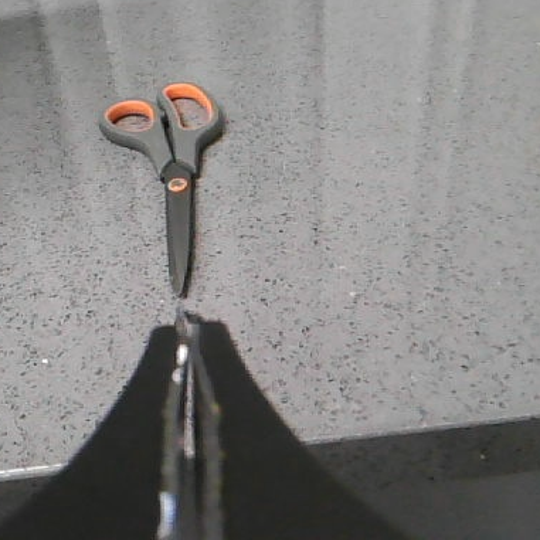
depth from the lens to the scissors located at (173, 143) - 42cm.
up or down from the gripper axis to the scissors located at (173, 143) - Down.
